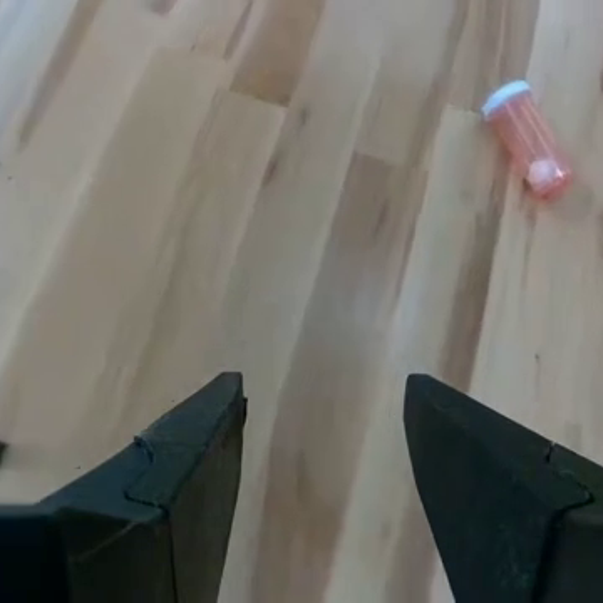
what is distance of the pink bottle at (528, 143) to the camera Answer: Approximately 0.295 meters
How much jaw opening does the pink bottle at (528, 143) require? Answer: Approximately 0.025 meters
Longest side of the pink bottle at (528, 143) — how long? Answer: Approximately 0.068 meters
